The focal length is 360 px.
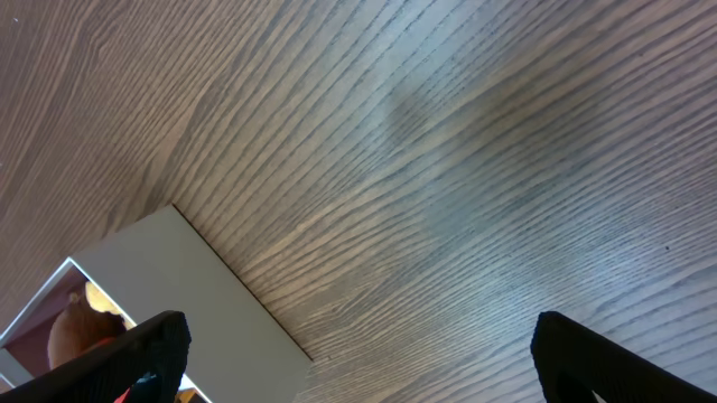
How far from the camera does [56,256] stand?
0.380m

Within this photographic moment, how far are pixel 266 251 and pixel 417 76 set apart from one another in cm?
18.0

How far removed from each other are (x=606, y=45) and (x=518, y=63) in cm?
4.3

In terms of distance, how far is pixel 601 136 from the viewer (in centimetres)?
20.6

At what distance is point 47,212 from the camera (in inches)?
14.11

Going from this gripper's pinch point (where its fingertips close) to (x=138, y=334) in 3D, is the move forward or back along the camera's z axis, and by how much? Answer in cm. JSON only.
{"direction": "back", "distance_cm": 1.8}

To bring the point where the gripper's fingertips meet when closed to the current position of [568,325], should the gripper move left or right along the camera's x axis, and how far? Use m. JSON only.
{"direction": "right", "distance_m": 0.048}

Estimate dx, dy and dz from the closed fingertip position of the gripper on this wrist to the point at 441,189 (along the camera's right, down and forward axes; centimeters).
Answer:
(5.8, -4.2, 14.7)

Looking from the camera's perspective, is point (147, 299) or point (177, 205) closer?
point (147, 299)

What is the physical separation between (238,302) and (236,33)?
21.6 centimetres

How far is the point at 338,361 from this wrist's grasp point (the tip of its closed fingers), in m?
0.253

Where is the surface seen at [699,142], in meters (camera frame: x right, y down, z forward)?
(0.186, -0.031, 0.194)

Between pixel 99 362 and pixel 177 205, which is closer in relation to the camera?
pixel 99 362

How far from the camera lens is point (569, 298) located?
24.5 centimetres

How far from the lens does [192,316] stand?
0.912ft

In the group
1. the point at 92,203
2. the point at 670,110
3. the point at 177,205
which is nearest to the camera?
the point at 670,110

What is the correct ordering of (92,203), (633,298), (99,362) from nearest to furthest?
(99,362) < (633,298) < (92,203)

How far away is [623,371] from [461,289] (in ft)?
0.679

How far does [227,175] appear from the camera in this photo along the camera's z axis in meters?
0.283

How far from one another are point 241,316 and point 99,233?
0.168 metres

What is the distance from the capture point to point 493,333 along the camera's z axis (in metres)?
0.271

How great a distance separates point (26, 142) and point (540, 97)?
42.8 centimetres

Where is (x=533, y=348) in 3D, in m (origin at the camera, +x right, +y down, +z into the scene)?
(0.047, 0.039, 0.095)

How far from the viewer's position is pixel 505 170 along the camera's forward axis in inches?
8.92

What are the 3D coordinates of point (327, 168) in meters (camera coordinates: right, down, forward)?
(-0.020, -0.022, 0.259)

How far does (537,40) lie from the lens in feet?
0.648
